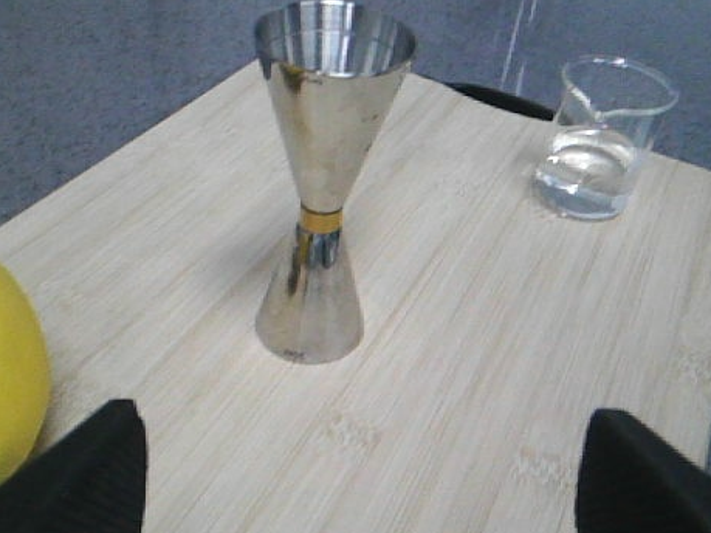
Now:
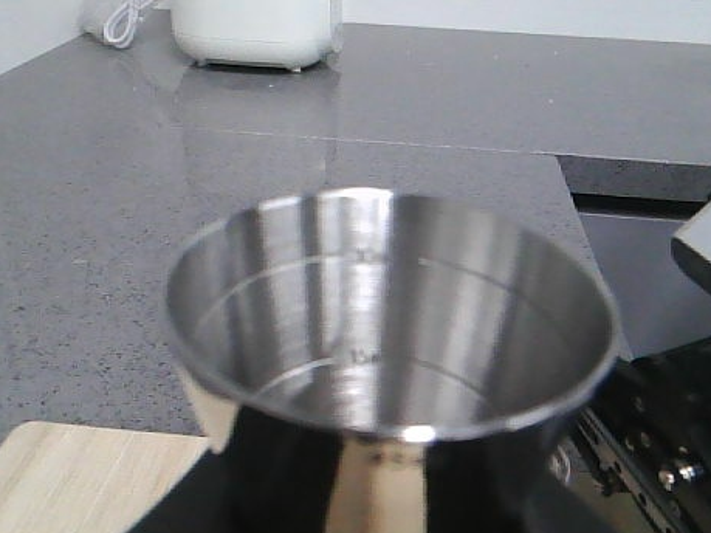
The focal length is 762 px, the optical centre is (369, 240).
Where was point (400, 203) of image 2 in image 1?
moved
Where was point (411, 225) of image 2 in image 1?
moved
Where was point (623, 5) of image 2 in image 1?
out of view
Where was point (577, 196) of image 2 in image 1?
out of view
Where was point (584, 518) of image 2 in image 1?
on the gripper
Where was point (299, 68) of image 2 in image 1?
out of view
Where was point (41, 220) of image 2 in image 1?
out of view
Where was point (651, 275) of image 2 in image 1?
out of view
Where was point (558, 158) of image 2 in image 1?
out of view
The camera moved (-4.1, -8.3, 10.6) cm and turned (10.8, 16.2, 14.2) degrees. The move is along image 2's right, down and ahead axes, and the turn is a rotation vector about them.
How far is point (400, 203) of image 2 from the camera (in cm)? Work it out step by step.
Match in image 1: it moved, so can't triangulate
Depth by eye ≈ 10.8 cm
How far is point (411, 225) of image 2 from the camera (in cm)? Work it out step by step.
Match in image 1: it moved, so can't triangulate
Depth by eye ≈ 10.9 cm
